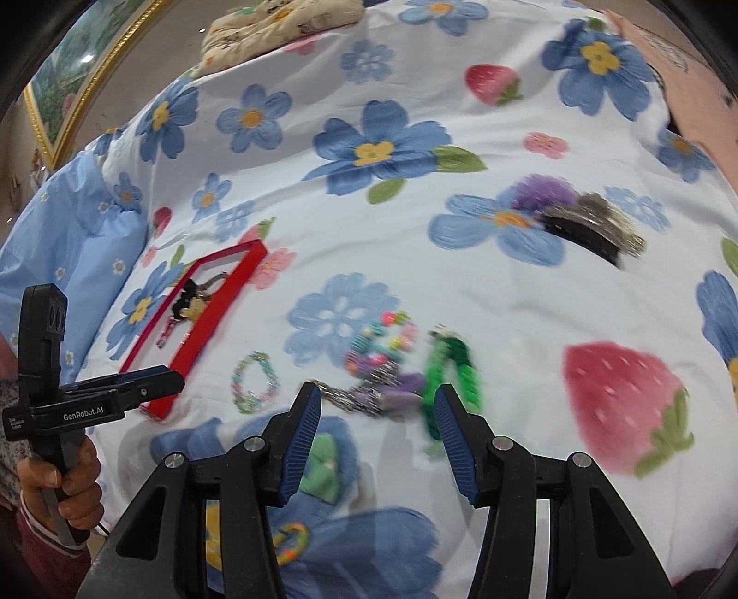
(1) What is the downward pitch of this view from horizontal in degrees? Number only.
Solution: 45
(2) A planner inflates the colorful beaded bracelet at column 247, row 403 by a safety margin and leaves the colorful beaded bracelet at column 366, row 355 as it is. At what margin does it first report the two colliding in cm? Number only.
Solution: 6
